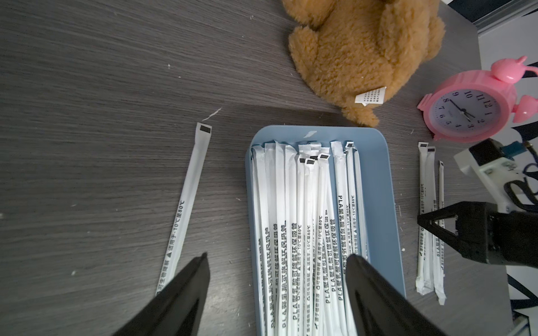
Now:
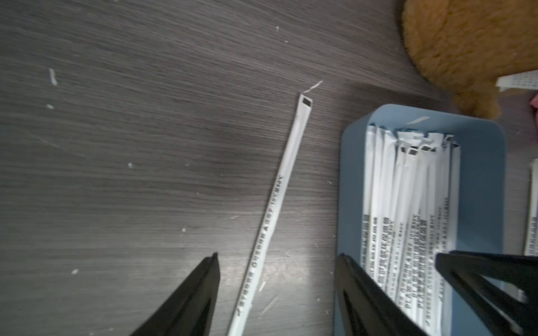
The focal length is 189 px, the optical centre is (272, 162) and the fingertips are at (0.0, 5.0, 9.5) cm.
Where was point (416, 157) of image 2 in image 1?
[315, 165]
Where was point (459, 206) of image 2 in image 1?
[364, 202]
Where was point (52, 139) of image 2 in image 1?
out of view
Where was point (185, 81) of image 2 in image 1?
[67, 123]
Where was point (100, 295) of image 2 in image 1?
out of view
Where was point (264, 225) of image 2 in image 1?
[168, 252]
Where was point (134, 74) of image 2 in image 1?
[1, 122]
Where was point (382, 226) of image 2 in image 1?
[291, 232]
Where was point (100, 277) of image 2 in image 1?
out of view
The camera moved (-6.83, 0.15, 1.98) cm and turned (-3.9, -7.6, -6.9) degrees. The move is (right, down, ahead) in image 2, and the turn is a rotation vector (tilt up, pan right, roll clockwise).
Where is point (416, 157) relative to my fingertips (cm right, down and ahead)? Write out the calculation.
Match in image 1: (315, 165)
Lens distortion: small
Without the rotation = (315, 165) rotated by (3.9, 7.6, 6.9) degrees = (342, 159)
Parallax in x = 342 - 416 = -74 px
Pixels from centre = 342 - 272 = 70 px
Depth = (focal length · move right - pixels from centre · move ahead) / parallax = (189 · (-6.83) - 70 · 1.98) / (-74) = (-1290.87 - 138.6) / (-74) = -1429.47 / (-74) = 19.3 cm
Right of the camera = (x - centre x) · depth / focal length = (416 - 272) · 19.3 / 189 = 14.7 cm
Down from the camera = (y - centre y) · depth / focal length = (157 - 162) · 19.3 / 189 = -0.5 cm
From the fingertips = (right, down, depth) - fingertips = (14.7, -0.5, 19.3) - (0.0, 5.0, 9.5) = (14.7, -5.5, 9.8) cm
Would the fingertips close on that exact spot? no
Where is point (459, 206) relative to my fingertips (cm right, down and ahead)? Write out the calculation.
Match in image 1: (364, 202)
Lens distortion: small
Without the rotation = (364, 202) rotated by (3.9, 7.6, 6.9) degrees = (390, 204)
Parallax in x = 390 - 459 = -69 px
Pixels from centre = 390 - 272 = 118 px
Depth = (focal length · move right - pixels from centre · move ahead) / parallax = (189 · (-6.83) - 118 · 1.98) / (-69) = (-1290.87 - 233.64) / (-69) = -1524.51 / (-69) = 22.1 cm
Right of the camera ≈ 22.0 cm
Down from the camera ≈ 4.9 cm
From the fingertips = (right, down, depth) - fingertips = (22.0, 4.9, 22.1) - (0.0, 5.0, 9.5) = (22.0, -0.1, 12.6) cm
Would the fingertips close on that exact spot? no
